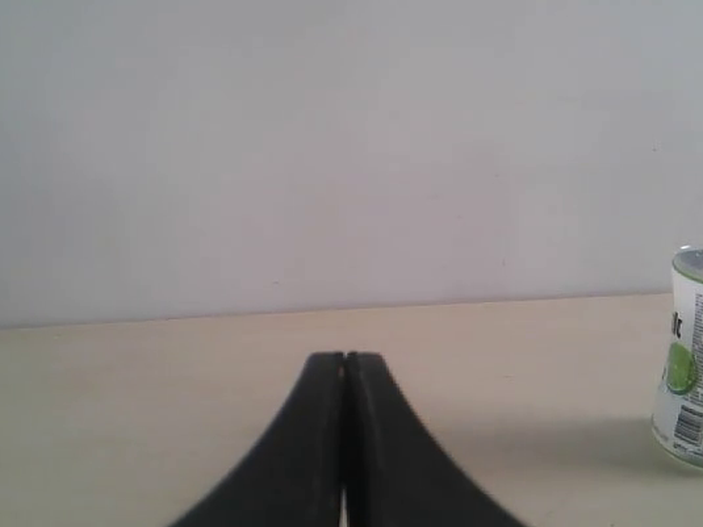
Operator: am i right that point <343, 168> is further from camera than point <598, 439>
True or false?
Robot: true
Operator: What's the range from the camera to point <229, 222> in centimetres? Round it. Leave out the unit.
Robot: 66
Operator: What's the extra depth of point <676, 172> beyond point <70, 7> in centimetres? Round it. Leave out the unit.
Robot: 11
Operator: What's the depth of point <153, 213> in this frame in centimetres? Round it. Leave out the unit.
Robot: 65
Operator: For this image, determine the depth of point <607, 91>. [centimetres] Round it. Leave out the unit.
Robot: 63
